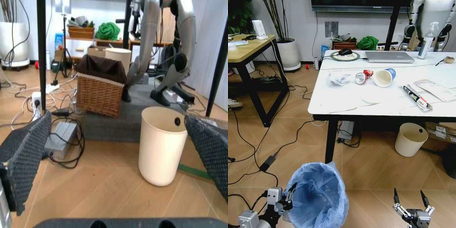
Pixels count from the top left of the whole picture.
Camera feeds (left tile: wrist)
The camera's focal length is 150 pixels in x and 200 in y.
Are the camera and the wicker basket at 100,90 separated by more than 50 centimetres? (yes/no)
Yes

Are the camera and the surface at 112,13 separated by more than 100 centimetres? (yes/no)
Yes

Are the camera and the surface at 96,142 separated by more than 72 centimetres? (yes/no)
Yes

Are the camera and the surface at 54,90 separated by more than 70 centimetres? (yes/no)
Yes

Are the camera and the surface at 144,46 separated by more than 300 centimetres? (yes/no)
No

